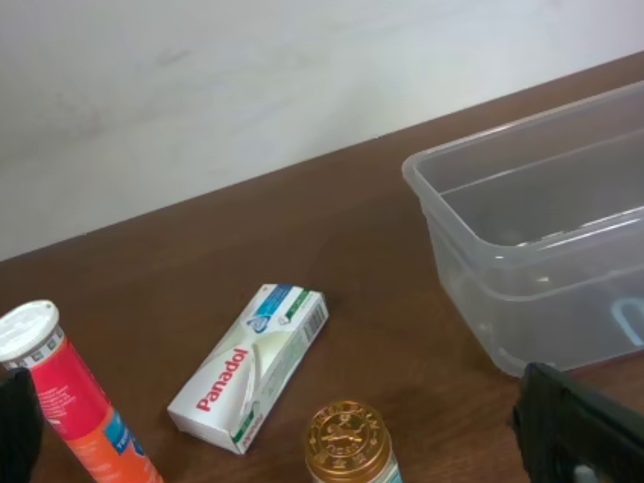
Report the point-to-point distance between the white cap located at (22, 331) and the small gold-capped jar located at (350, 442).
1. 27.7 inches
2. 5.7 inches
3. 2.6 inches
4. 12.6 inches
2
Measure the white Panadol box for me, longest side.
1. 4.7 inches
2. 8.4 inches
1
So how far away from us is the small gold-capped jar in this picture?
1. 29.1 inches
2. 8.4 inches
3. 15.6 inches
2
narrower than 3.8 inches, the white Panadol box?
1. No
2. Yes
2
